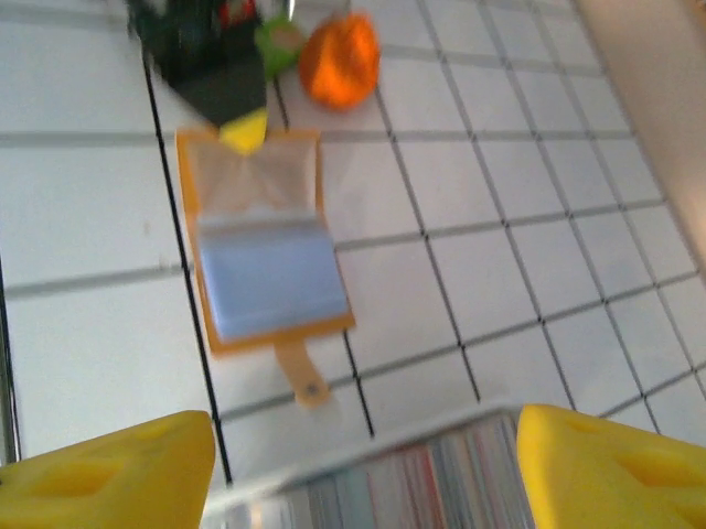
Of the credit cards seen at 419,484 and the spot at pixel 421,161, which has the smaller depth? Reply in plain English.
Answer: Of the credit cards seen at 419,484 and the spot at pixel 421,161, the lower depth value goes to the credit cards seen at 419,484.
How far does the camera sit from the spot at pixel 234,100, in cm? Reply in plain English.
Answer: The range from the camera to the spot at pixel 234,100 is 27cm.
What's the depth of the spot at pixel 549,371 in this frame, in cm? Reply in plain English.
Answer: The camera is separated from the spot at pixel 549,371 by 39cm.
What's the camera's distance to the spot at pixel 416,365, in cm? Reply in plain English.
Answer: The distance between the lens and the spot at pixel 416,365 is 34cm.
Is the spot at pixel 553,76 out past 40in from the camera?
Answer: No.
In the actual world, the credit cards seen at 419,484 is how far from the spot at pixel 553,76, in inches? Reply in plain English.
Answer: The Euclidean distance from the credit cards seen at 419,484 to the spot at pixel 553,76 measures 21in.
